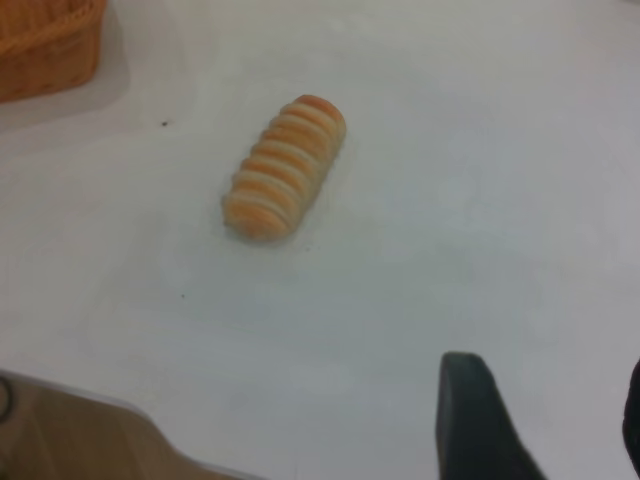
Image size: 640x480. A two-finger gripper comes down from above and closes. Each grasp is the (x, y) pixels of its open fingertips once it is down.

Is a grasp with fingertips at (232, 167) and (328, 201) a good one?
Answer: Yes

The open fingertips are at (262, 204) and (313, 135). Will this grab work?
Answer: No

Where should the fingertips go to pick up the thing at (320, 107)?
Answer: [[242, 155], [332, 190]]

